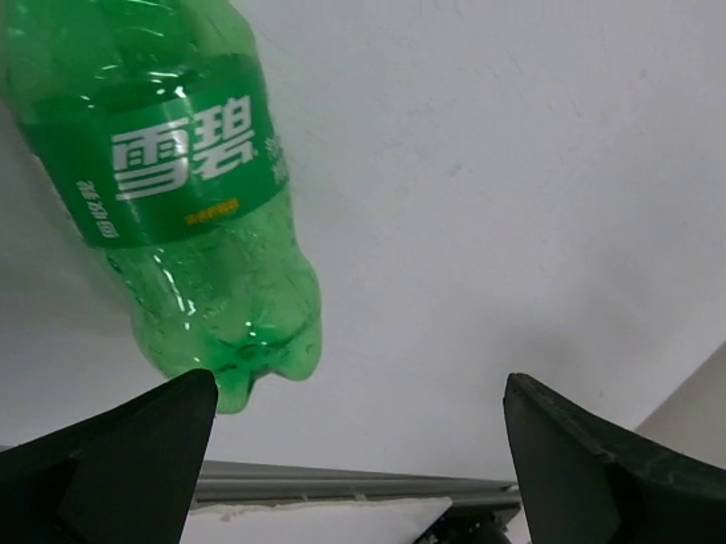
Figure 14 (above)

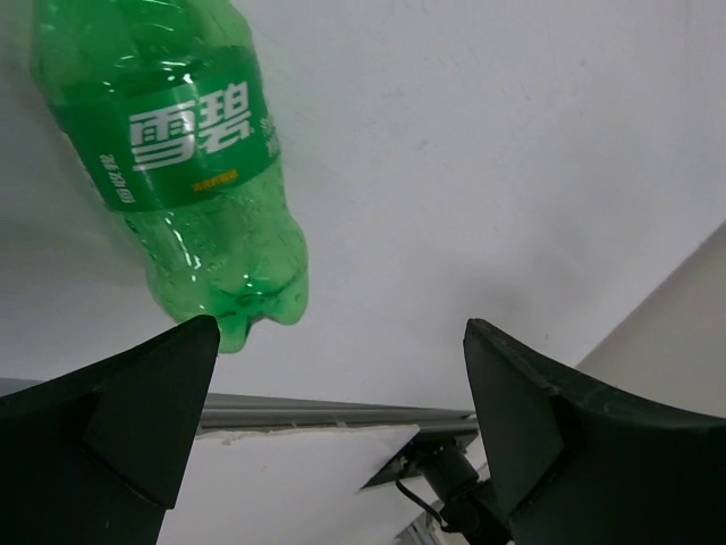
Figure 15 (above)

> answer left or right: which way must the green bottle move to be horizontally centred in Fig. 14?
right
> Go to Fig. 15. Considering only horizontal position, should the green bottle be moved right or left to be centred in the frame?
right
